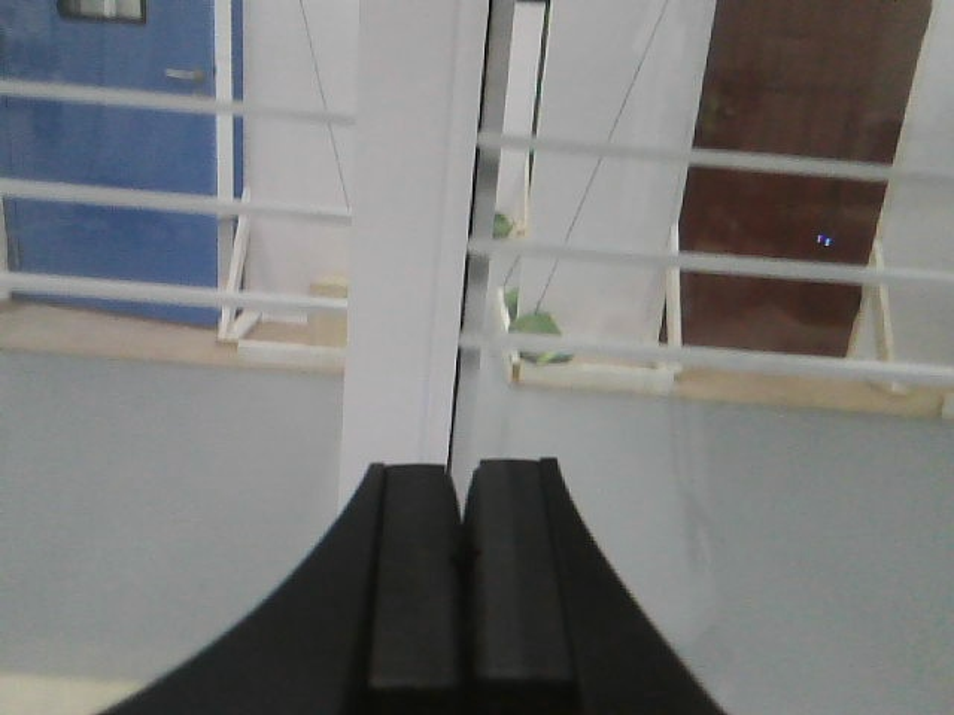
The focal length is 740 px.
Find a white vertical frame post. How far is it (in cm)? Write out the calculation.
Pixel: (401, 222)
Edge pixels: (351, 248), (466, 254)
Apparent span = sqrt((466 - 351)**2 + (254 - 248)**2) = 115 px
Actual span ~ 7.6 cm
Depth = focal length * actual span / apparent span = 740 * 7.6 / 115 = 48.9 cm
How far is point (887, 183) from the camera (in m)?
0.512
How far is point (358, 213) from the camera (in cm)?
48.5
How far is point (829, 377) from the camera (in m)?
0.514
